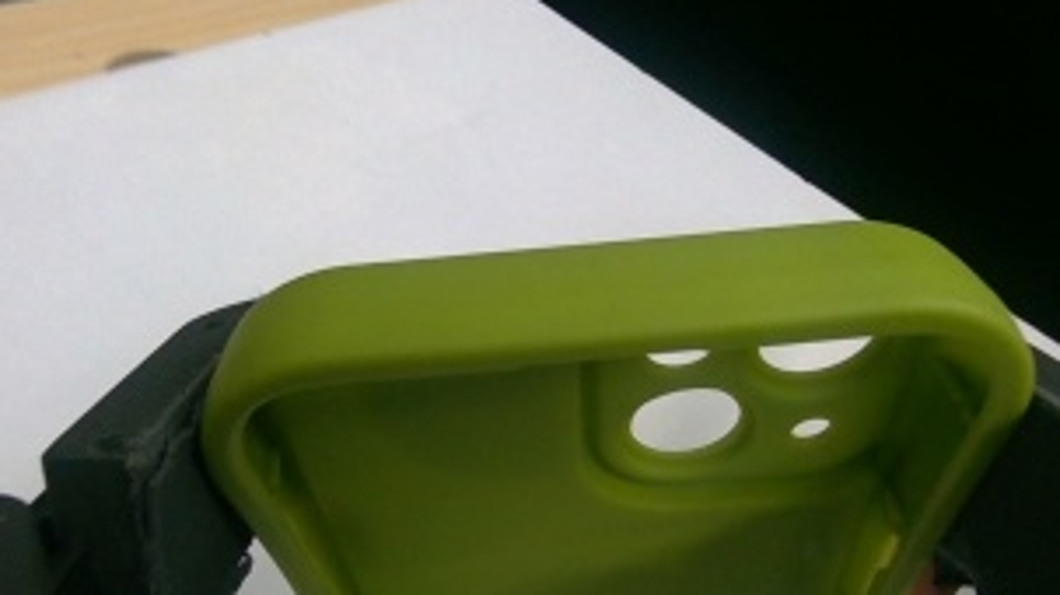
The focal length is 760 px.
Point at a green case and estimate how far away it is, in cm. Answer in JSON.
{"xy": [547, 561], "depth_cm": 9.5}
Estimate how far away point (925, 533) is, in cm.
8.2
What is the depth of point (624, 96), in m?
0.46
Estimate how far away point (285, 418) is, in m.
0.08
